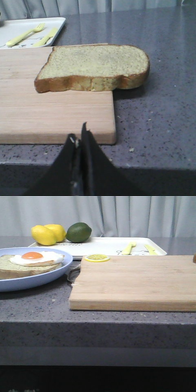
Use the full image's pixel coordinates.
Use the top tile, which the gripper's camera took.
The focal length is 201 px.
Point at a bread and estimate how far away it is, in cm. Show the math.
Position in the image: (96, 67)
Edge pixels: (41, 69), (149, 66)
Size in the image = √((149 - 41)² + (69 - 66)²) = 108 px
True size ≈ 13.8 cm
Distance = focal length · true size / size in the image = 201 · 13.8 / 108 = 25.7 cm
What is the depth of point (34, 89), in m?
0.259
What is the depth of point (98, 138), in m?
0.186
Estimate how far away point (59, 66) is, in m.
0.269
